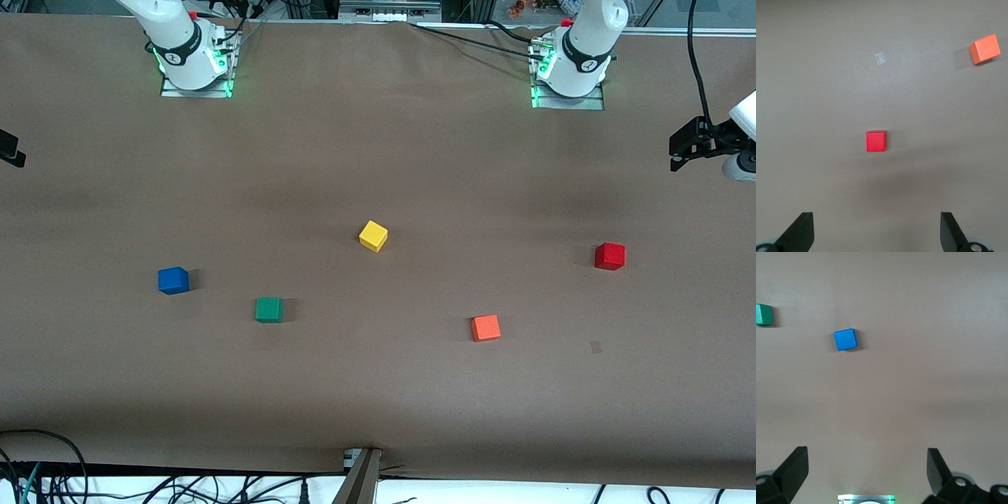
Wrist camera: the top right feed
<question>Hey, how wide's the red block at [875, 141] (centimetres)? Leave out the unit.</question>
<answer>5.4</answer>
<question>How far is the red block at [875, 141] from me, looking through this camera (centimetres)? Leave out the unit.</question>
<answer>54.5</answer>
